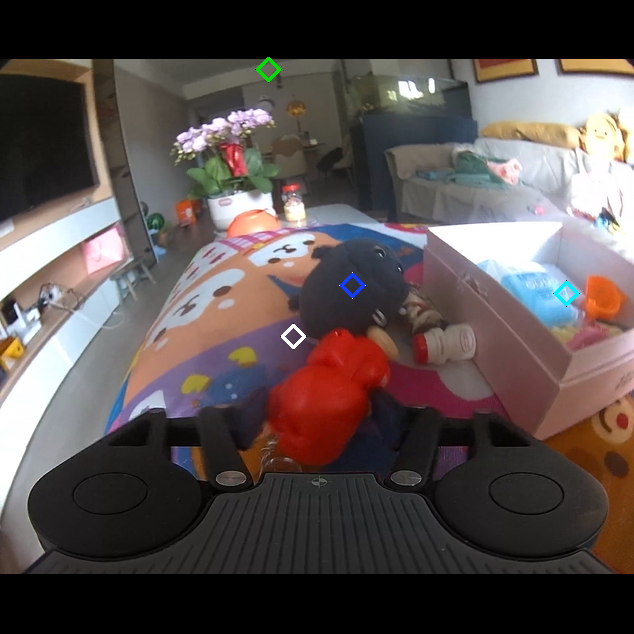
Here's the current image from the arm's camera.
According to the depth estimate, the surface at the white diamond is 24 centimetres from the camera.
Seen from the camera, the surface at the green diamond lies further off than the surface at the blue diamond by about 366 centimetres.
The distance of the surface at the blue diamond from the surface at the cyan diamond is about 18 centimetres.
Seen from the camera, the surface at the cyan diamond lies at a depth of 18 centimetres.
